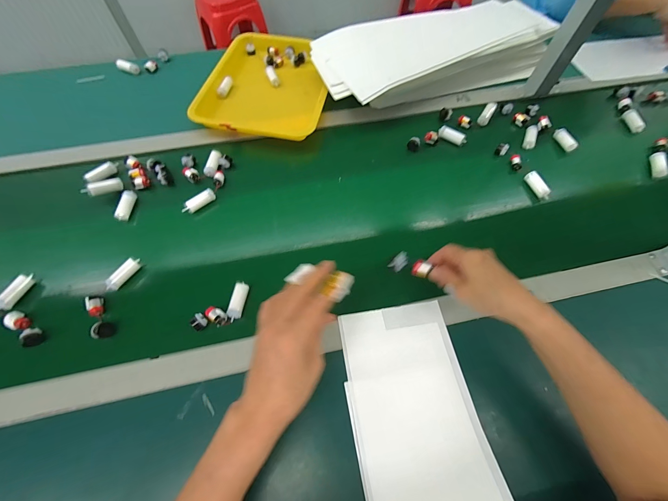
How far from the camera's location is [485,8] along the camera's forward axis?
72.7 cm

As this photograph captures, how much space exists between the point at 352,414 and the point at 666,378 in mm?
416

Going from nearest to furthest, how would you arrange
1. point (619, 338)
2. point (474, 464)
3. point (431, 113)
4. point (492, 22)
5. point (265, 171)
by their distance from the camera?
point (474, 464)
point (619, 338)
point (265, 171)
point (431, 113)
point (492, 22)

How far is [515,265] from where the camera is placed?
789mm

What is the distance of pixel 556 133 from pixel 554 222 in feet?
0.639

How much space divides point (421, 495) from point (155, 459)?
314 mm

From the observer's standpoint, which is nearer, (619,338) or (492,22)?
(619,338)

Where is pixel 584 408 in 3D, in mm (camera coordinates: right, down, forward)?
(251, 157, 298)

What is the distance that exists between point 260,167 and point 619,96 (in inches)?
31.97

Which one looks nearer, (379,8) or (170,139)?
(170,139)

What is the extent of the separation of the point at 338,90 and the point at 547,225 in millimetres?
561

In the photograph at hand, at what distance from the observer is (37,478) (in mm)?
344

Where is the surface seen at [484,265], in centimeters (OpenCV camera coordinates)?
(17.1, 1.7, 33.9)

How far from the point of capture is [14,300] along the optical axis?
43.7 cm

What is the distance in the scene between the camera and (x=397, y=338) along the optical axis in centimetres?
41.9

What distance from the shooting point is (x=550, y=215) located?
2.220 feet

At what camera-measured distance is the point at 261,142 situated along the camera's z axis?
2.023ft

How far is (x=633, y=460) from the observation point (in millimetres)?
275

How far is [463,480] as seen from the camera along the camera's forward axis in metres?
0.332

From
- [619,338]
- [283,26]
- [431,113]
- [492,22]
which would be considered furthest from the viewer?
[283,26]

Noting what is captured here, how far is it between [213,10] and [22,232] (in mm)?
1485

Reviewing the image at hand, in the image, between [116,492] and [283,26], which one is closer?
[116,492]

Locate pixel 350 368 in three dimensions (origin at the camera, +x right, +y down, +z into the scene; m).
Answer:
(0.023, 0.157, 0.399)
